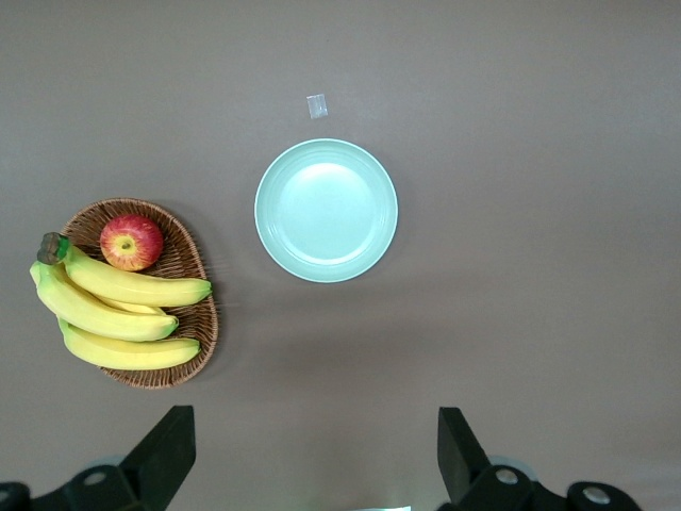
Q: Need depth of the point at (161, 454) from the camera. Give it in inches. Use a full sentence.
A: In this image, the depth of the point at (161, 454) is roughly 4.8 inches.
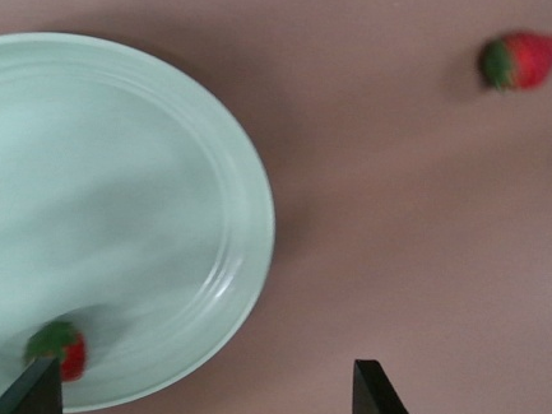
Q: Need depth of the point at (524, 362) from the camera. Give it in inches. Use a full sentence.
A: In this image, the depth of the point at (524, 362) is roughly 15.5 inches.
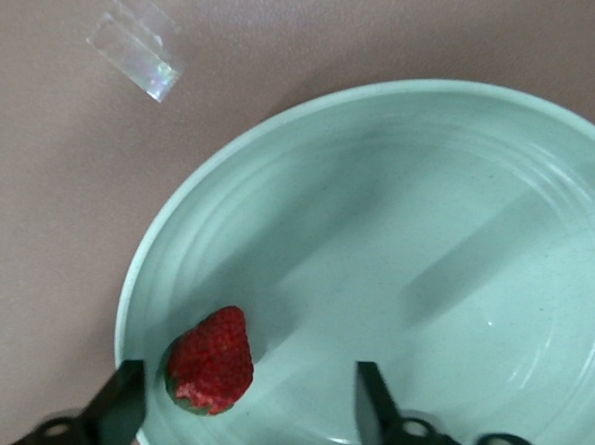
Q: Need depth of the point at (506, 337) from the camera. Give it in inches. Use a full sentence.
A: In this image, the depth of the point at (506, 337) is roughly 6.8 inches.
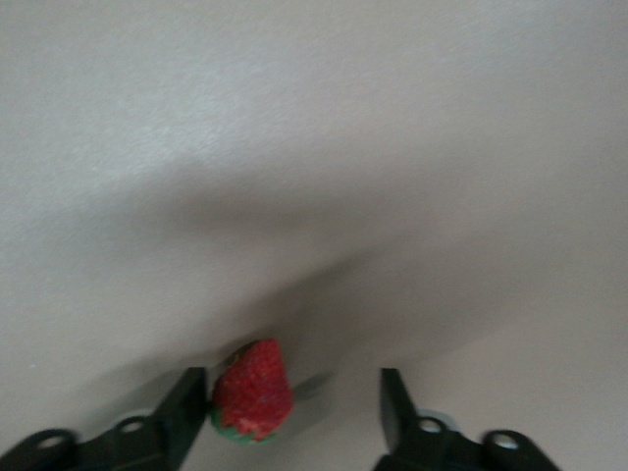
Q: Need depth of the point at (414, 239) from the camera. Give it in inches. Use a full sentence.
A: In this image, the depth of the point at (414, 239) is roughly 6.6 inches.
